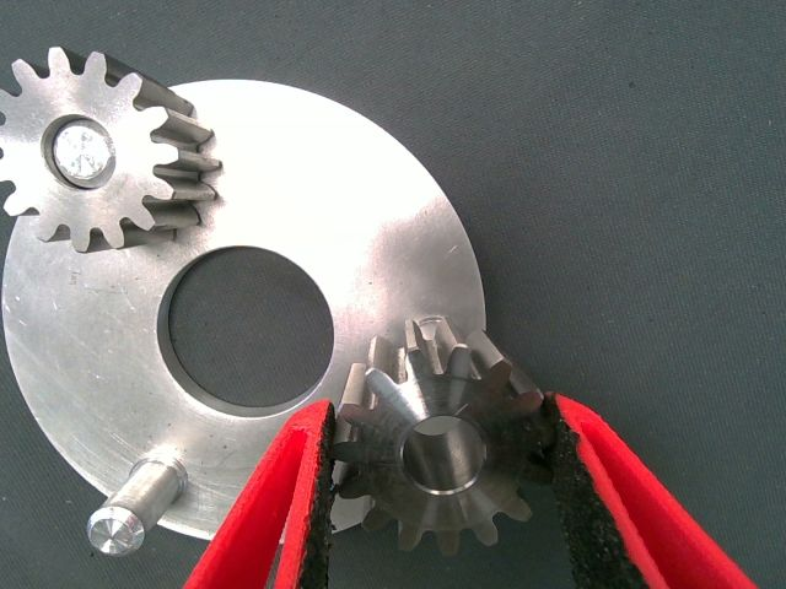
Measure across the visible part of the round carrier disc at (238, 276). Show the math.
Physical size ≈ 13.2 cm
Endpoints: (42, 428), (405, 148)
Size in pixels = √((405 - 42)² + (428 - 148)²) = 458 px
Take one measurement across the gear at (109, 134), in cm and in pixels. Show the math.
Physical size ≈ 3.8 cm
Endpoints: (109, 58), (109, 247)
Size in pixels = 247 - 58 = 189 px
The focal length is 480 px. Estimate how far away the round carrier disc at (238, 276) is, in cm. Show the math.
Distance = focal length × physical size / size in pixels = 480 × 13.2 / 458 = 13.8 cm
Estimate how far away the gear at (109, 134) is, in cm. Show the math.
Distance = focal length × physical size / size in pixels = 480 × 3.8 / 189 = 9.7 cm
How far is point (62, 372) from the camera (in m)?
0.134
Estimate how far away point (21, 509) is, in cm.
14.9
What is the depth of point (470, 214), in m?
0.134
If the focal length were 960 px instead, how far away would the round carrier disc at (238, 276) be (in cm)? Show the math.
Distance = focal length × physical size / size in pixels = 960 × 13.2 / 458 = 27.7 cm
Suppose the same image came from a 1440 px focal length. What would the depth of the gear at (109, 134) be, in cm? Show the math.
Distance = focal length × physical size / size in pixels = 1440 × 3.8 / 189 = 29.0 cm
